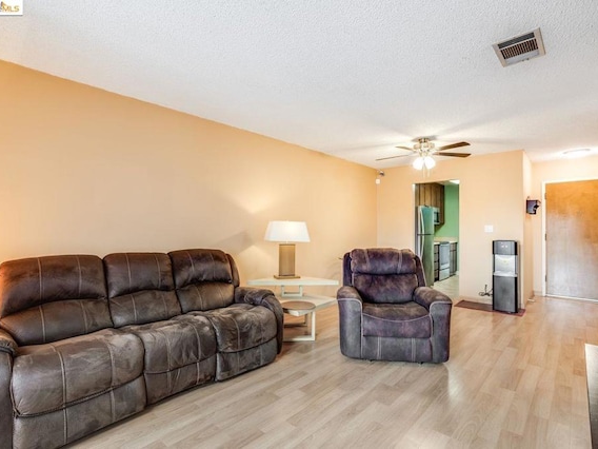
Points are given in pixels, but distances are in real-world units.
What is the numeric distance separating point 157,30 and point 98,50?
56 cm

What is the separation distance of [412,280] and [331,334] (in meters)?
1.11

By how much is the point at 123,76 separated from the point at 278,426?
9.44 ft

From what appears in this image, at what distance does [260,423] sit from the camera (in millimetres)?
2023

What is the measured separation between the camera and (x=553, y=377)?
8.81 ft

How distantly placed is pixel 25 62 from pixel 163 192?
1.43 metres

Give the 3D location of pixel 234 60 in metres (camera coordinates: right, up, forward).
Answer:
(-0.48, 1.21, 2.35)

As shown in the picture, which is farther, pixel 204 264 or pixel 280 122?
pixel 280 122

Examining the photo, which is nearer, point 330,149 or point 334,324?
point 334,324

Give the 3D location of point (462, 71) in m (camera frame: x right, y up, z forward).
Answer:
(1.27, 1.19, 2.51)

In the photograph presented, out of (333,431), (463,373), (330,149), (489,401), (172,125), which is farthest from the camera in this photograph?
(330,149)

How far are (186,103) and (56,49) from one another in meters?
1.14

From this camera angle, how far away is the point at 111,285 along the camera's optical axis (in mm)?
2527

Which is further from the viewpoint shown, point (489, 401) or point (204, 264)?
point (204, 264)

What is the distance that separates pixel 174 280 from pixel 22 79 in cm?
199

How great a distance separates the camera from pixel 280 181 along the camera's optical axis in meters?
4.48

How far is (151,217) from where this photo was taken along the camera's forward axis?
3.15m

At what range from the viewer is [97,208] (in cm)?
280

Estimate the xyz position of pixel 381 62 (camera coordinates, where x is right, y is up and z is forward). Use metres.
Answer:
(0.61, 1.20, 2.39)

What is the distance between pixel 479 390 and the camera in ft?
8.10

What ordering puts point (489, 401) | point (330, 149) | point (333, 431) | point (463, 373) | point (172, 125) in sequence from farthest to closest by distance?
point (330, 149) → point (172, 125) → point (463, 373) → point (489, 401) → point (333, 431)

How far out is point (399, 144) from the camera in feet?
15.2

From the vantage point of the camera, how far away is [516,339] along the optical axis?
3.60 meters
